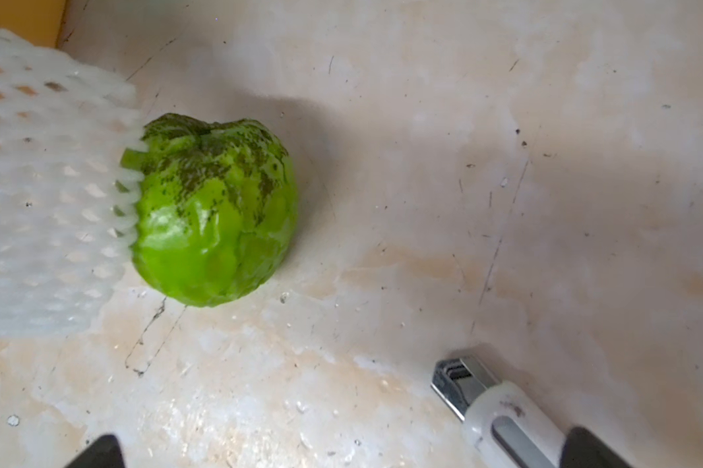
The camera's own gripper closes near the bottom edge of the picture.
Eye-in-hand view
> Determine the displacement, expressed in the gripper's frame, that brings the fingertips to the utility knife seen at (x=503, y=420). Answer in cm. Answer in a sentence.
It's 6.1 centimetres to the right, 4.7 centimetres down and 5.1 centimetres forward in the gripper's frame.
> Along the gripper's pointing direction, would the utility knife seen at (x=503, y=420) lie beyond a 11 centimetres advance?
No.
